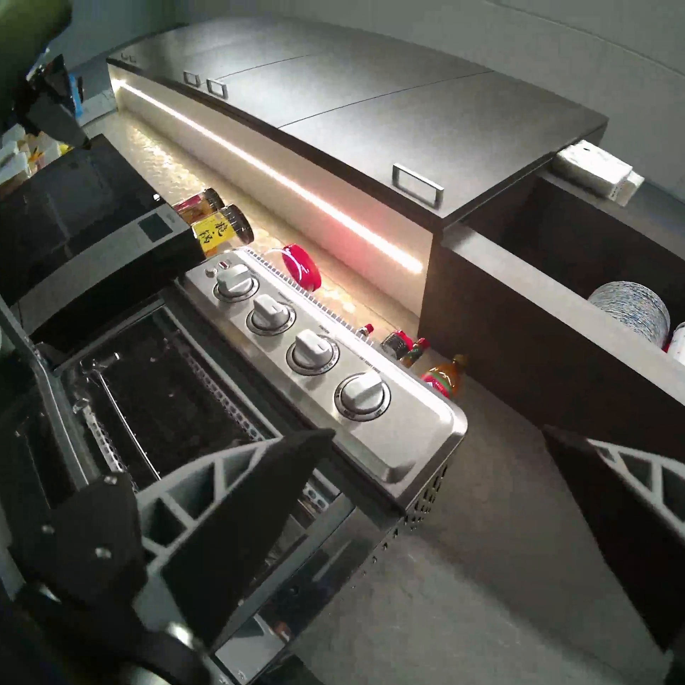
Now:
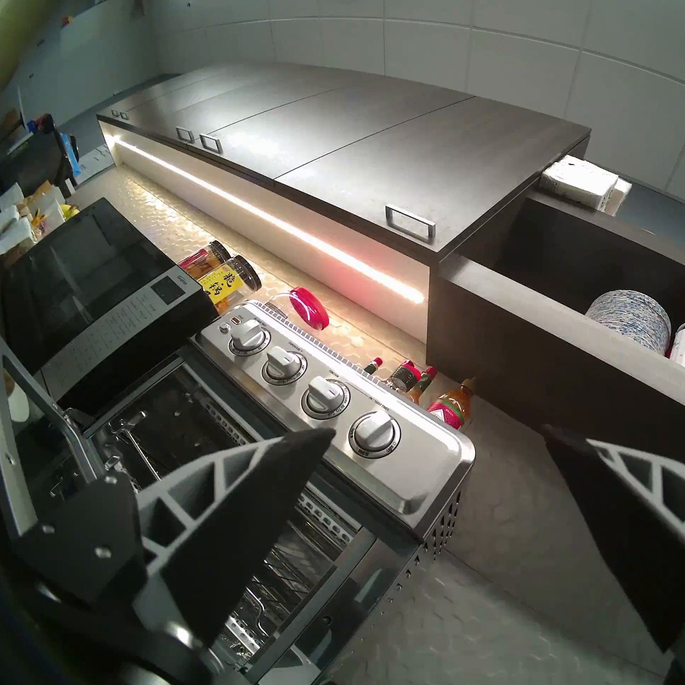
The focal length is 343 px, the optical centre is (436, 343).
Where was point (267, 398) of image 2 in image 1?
[251, 350]
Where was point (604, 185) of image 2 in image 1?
[618, 175]
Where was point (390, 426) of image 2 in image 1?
[380, 389]
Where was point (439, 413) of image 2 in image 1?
[430, 384]
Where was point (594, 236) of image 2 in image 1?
[602, 224]
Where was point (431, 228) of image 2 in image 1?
[439, 192]
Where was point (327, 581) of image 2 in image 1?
[297, 549]
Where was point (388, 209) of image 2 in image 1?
[396, 169]
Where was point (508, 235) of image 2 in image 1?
[515, 213]
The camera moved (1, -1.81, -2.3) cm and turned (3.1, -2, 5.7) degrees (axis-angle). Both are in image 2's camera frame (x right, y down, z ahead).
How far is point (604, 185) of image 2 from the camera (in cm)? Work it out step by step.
Same point in image 1: (618, 175)
Lens distortion: too large to triangulate
Depth: about 81.8 cm
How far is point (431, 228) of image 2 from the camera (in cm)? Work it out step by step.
Same point in image 1: (439, 192)
Lens distortion: small
With the camera's turn undone = (439, 192) rotated by (-3.1, 2, -5.7) degrees = (437, 213)
Disparity in y = 213 - 228 = -15 px
Pixels from centre = 213 - 343 = -130 px
Depth = (focal length * move down - pixels from centre * move ahead) / disparity = (343 * (-1.81) - (-130) * (-2.3)) / (-15) = (-620.83 - 299) / (-15) = -919.83 / (-15) = 61.3 cm
